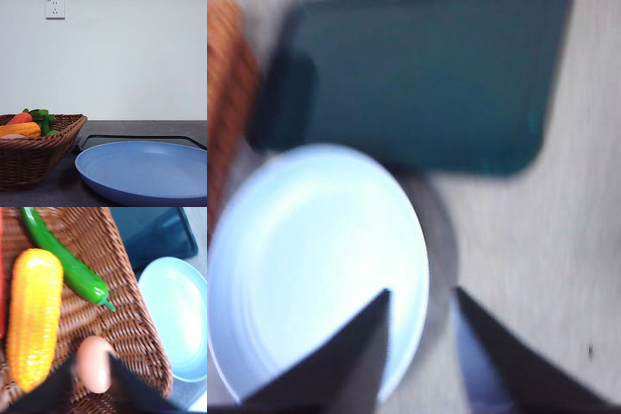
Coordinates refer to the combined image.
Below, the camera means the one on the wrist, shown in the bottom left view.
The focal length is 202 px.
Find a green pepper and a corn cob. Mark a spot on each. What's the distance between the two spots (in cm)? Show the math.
Green pepper: pixel (70, 267), depth ~ 23.3 cm
Corn cob: pixel (33, 317), depth ~ 18.0 cm
Difference across the image ~ 6.2 cm
Depth difference = 23.3 - 18.0 = 5.3 cm
Distance = sqrt(difference across the image**2 + depth difference**2) = sqrt(6.2**2 + 5.3**2) = 8.2 cm
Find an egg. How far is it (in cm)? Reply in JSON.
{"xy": [93, 364], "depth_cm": 20.5}
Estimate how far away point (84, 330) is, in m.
0.254
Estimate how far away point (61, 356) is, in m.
0.232
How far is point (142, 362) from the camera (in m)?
0.245
